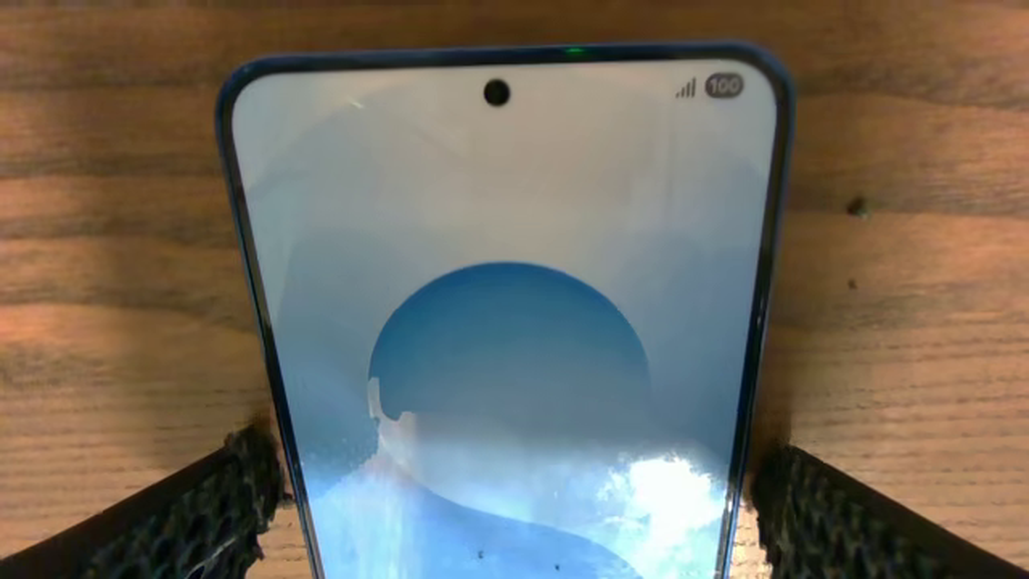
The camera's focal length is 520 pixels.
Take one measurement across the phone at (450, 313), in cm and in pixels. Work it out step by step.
Physical size: about 8.1 cm
Edge pixels: (257, 317), (765, 309)
Apparent size = sqrt((765 - 257)^2 + (317 - 309)^2) = 508 px
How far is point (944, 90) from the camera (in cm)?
7.3
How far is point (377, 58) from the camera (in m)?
0.07
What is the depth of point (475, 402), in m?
0.09
